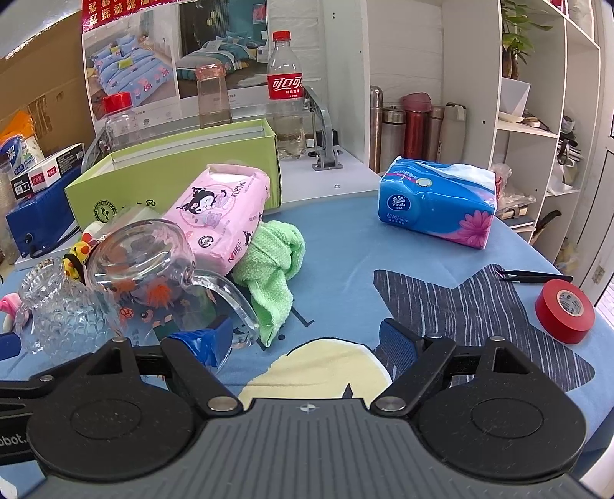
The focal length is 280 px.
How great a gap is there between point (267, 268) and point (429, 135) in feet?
2.00

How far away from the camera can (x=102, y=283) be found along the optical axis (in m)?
0.12

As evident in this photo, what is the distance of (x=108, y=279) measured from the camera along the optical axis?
126 mm

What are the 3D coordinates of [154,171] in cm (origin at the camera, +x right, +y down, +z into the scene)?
(-17.5, -8.9, 28.2)

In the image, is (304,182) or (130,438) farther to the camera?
(304,182)

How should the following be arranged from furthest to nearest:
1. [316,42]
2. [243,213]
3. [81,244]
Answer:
[316,42]
[81,244]
[243,213]

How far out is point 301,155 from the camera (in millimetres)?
513

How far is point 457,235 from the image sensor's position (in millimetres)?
286

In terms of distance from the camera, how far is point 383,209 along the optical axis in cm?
31.8

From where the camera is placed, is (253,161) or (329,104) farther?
(329,104)

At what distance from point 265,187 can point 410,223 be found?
16.7 centimetres

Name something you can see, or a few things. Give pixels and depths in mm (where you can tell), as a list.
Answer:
- blue tissue pack (437, 203): 278 mm
- red tape roll (564, 310)
- pink tissue pack (221, 215): 212 mm
- green cloth (274, 265): 227 mm

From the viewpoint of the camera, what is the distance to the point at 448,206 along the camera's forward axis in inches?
10.79

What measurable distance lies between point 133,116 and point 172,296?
1.444ft

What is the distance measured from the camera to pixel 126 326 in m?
0.13

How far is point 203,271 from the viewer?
15.9cm

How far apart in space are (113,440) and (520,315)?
28.4 cm

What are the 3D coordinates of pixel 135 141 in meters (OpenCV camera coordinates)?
(-0.311, -0.196, 0.418)
